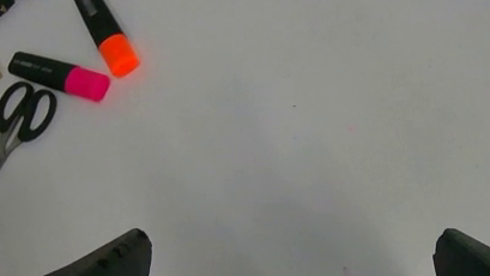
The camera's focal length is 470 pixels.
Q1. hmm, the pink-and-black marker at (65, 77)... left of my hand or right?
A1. left

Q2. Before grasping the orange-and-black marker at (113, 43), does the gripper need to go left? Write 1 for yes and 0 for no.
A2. 1

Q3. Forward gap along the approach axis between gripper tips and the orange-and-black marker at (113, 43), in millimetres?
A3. about 278 millimetres

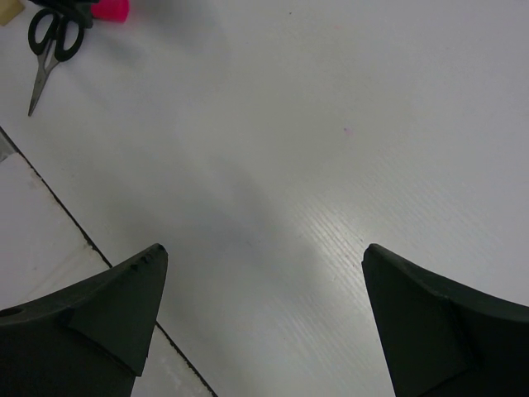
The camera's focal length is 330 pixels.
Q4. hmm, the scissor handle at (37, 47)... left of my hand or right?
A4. left

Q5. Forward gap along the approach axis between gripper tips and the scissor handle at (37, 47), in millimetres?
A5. about 270 millimetres

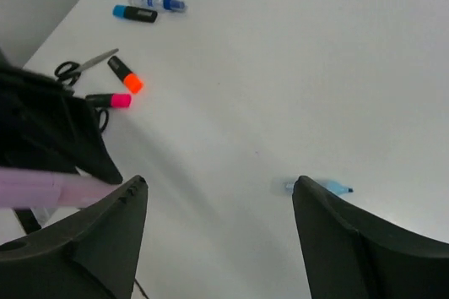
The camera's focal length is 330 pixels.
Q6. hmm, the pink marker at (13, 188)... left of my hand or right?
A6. left

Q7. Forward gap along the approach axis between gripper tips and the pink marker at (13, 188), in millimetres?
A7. about 20 millimetres

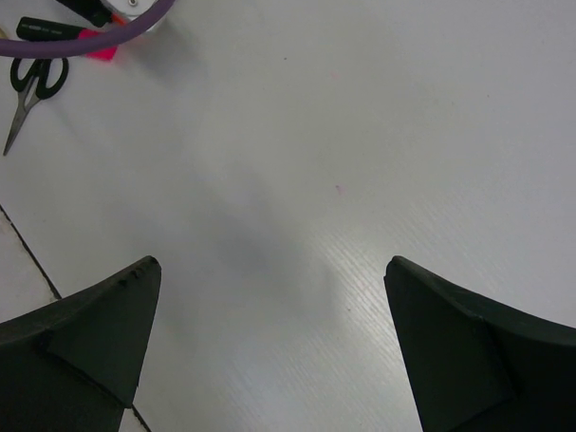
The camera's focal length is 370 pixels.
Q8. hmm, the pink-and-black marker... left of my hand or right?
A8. left

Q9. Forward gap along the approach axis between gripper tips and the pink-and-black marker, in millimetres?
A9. about 300 millimetres

